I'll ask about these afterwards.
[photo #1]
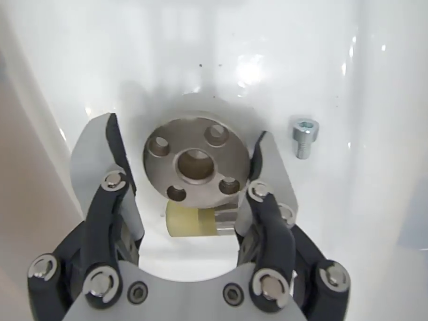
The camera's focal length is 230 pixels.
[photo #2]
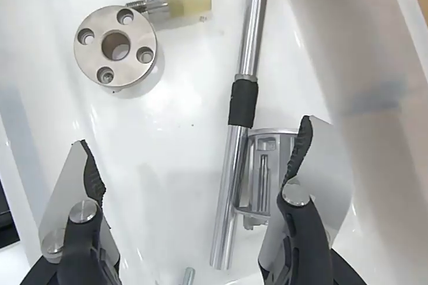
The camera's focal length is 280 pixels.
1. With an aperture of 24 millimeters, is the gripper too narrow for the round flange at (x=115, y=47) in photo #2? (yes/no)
yes
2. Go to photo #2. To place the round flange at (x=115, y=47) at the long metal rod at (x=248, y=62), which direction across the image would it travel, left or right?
right
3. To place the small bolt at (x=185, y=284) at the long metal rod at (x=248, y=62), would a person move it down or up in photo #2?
up
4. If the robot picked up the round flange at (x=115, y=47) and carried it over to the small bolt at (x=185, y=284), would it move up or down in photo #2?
down
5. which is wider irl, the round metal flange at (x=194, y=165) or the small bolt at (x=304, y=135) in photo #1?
the round metal flange
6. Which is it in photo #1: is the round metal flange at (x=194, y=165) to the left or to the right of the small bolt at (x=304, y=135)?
left
